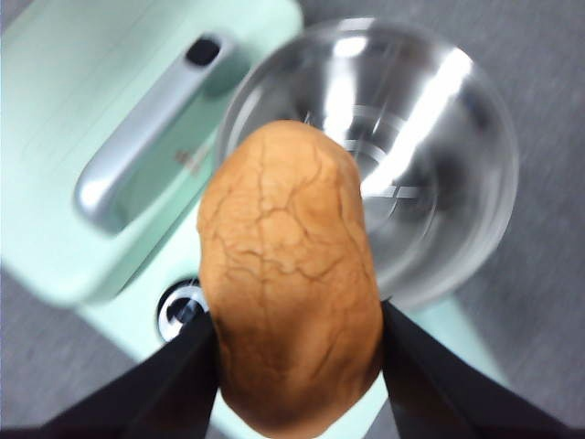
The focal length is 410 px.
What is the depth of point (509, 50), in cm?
39.0
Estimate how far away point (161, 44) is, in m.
0.287
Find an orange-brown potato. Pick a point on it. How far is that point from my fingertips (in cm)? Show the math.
Where the fingertips would meet: pixel (303, 317), depth ≈ 12.3 cm
Orange-brown potato: pixel (287, 276), depth ≈ 10.0 cm
Ahead = object depth − fingertip depth = 10.0 − 12.3 = -2.3 cm
Right of the fingertips ≈ -0.4 cm
Down from the fingertips ≈ -1.5 cm
Total distance = √(ahead² + right² + down²) = √((-2.3)² + (-0.4)² + (-1.5)²) = 2.8 cm
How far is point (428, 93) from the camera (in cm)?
23.2
